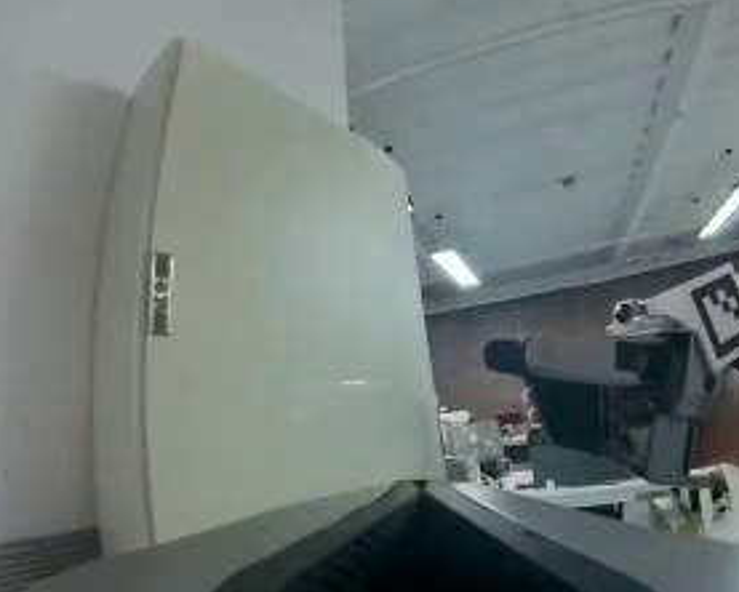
The distance from the camera to the surface at (x=457, y=337) is 4554 millimetres.
Along the camera's viewing axis, the board seen at (x=265, y=342) is 207 millimetres out.
From the lens, the surface at (x=257, y=342) is about 203 millimetres away.
Between the surface at (x=100, y=140) and the surface at (x=126, y=348), the nearer to the camera turns out to be the surface at (x=126, y=348).
Straight-line distance, the surface at (x=372, y=137) to the board seen at (x=265, y=342): 2361 millimetres.
